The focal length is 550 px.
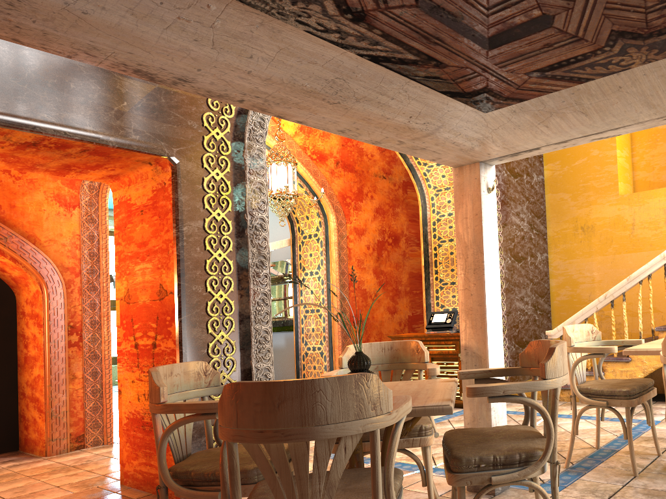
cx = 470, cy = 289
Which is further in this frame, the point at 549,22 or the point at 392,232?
the point at 392,232

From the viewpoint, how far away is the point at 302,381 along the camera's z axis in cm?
192

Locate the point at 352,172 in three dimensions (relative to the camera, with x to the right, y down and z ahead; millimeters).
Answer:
(-2165, -2172, 10303)

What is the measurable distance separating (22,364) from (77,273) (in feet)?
4.17

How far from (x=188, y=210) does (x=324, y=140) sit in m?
5.64

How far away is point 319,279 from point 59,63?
635 cm

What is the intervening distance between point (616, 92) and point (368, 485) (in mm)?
2377

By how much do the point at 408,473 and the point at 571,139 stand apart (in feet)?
9.83

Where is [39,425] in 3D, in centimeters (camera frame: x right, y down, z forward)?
(-483, 155, 631)

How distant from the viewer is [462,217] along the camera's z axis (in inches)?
166

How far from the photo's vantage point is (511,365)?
841 centimetres

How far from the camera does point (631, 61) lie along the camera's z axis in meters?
2.76

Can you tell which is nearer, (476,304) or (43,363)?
(476,304)

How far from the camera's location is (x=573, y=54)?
2648mm

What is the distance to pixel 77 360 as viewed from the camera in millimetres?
6550

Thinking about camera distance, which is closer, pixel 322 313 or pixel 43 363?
pixel 43 363

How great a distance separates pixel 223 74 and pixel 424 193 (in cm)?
617

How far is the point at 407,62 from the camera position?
261cm

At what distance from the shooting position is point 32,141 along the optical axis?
3815mm

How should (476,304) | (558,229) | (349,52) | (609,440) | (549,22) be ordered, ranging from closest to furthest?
(549,22) → (349,52) → (476,304) → (609,440) → (558,229)

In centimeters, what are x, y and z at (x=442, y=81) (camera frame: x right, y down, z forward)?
(-14, -107, 286)

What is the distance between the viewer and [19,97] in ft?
11.8

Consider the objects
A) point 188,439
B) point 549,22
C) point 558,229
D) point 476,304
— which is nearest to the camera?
point 549,22
